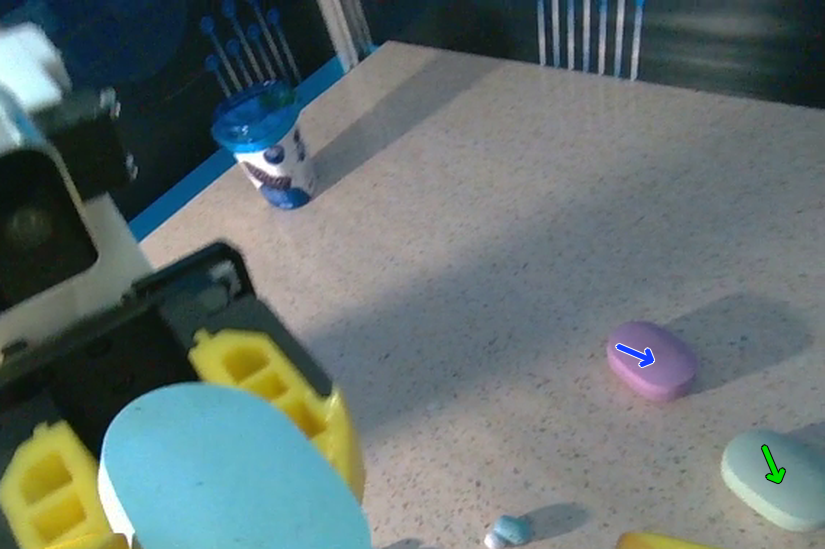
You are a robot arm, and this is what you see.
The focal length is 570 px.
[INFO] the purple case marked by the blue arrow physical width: 2.3 inches
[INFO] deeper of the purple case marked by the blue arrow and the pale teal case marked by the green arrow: The purple case
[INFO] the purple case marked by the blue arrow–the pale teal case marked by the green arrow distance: 3.9 inches
